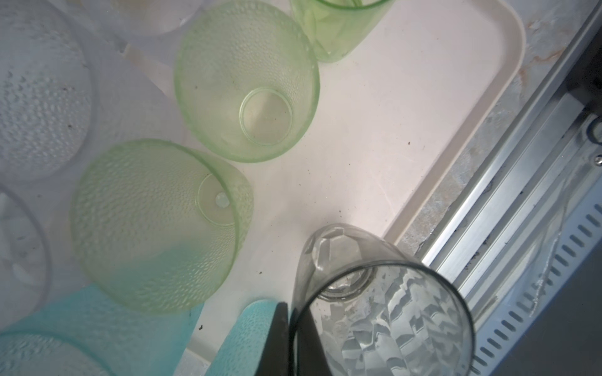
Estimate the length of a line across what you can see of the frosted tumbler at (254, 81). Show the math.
True size ≈ 7.3 cm
Opposite edges: (174, 81), (319, 81)
Apparent size = 319 - 174 = 145 px
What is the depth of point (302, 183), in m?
0.193
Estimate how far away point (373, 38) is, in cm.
17.8
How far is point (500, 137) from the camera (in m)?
0.191
